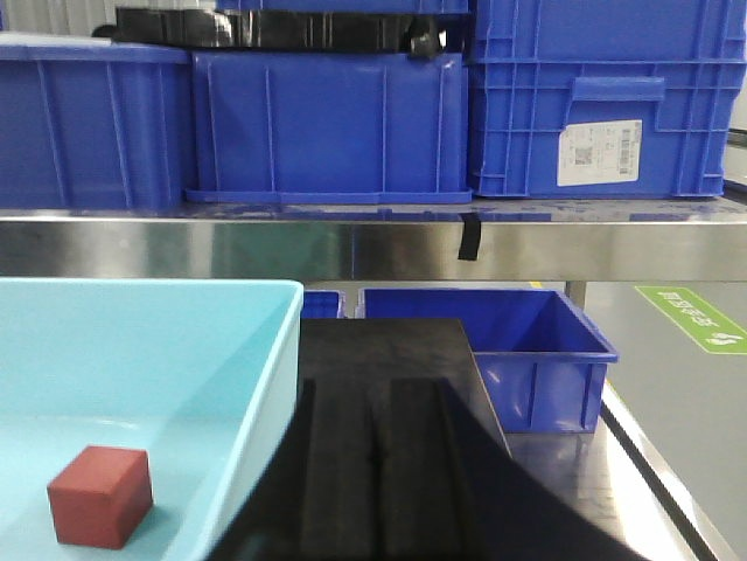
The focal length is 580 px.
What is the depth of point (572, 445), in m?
1.19
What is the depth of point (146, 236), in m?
0.53
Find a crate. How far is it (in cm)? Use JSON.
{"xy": [305, 127], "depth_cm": 68.3}
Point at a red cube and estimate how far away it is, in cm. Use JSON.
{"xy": [99, 496], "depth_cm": 28.0}
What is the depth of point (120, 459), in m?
0.30
